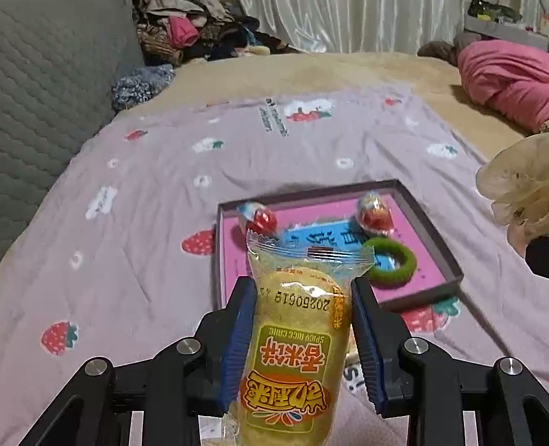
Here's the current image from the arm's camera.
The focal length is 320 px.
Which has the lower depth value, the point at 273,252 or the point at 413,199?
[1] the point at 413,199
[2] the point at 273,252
[2]
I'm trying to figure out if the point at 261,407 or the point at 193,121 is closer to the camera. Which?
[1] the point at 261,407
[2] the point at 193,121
[1]
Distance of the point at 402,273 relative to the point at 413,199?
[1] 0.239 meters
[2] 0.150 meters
[2]
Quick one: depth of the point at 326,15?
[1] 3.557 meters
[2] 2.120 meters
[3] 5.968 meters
[2]
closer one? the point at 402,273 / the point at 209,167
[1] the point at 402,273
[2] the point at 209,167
[1]
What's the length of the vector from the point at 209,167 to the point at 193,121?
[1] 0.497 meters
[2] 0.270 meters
[2]
